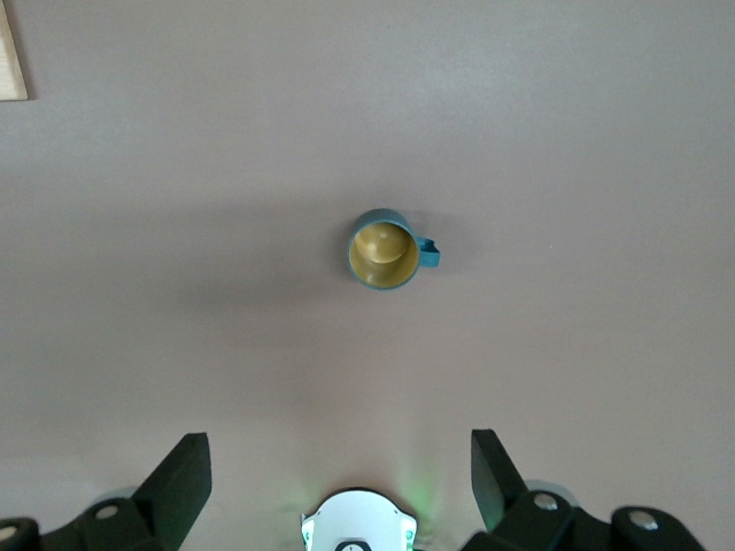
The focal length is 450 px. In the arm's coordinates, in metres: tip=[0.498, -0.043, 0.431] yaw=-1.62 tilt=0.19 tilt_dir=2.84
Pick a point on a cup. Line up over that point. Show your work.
Cup: pixel (386, 253)
Where the gripper would land: (374, 223)
Error right in the image ≈ 0.015 m
Error up in the image ≈ -0.039 m
Image right, in the arm's axes = (cos(yaw), sin(yaw)) = (cos(-1.62), sin(-1.62)) = (-0.049, -0.999)
Image up, in the arm's axes = (-sin(yaw), cos(yaw)) = (0.999, -0.049)
Move = error right · image right + error up · image up = 0.015 · (-0.049, -0.999) + (-0.039) · (0.999, -0.049) = (-0.040, -0.013) m
Target = tip + move = (0.498, -0.043) + (-0.040, -0.013) = (0.458, -0.056) m
Distance to move = √((-0.040)² + (-0.013)²) = 0.042 m
Already lined up (within 0.02 m)? 0.042 ≥ 0.02, so no
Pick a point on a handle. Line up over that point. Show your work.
Handle: pixel (430, 257)
Where the gripper would land: (374, 223)
Error right in the image ≈ 0.065 m
Error up in the image ≈ -0.026 m
Image right, in the arm's axes = (cos(yaw), sin(yaw)) = (cos(-1.62), sin(-1.62)) = (-0.049, -0.999)
Image up, in the arm's axes = (-sin(yaw), cos(yaw)) = (0.999, -0.049)
Move = error right · image right + error up · image up = 0.065 · (-0.049, -0.999) + (-0.026) · (0.999, -0.049) = (-0.029, -0.064) m
Target = tip + move = (0.498, -0.043) + (-0.029, -0.064) = (0.469, -0.107) m
Distance to move = √((-0.029)² + (-0.064)²) = 0.070 m
Already lined up (within 0.02 m)? 0.070 ≥ 0.02, so no
